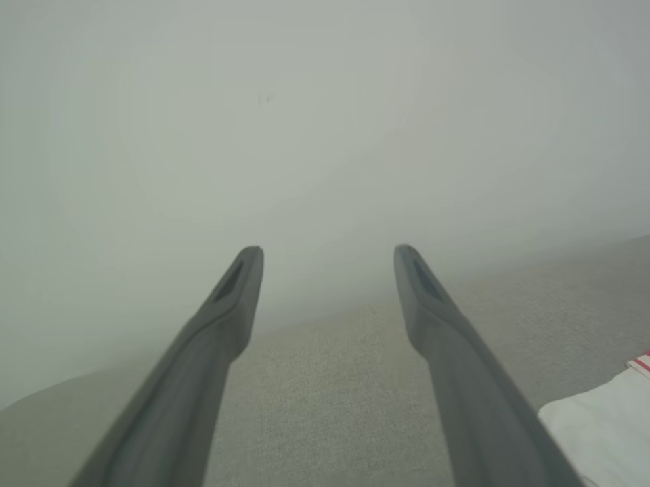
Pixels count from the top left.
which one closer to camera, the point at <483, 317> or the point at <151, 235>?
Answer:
the point at <483, 317>
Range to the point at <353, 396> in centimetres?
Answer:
around 30 centimetres
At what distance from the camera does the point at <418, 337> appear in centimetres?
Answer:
around 8 centimetres
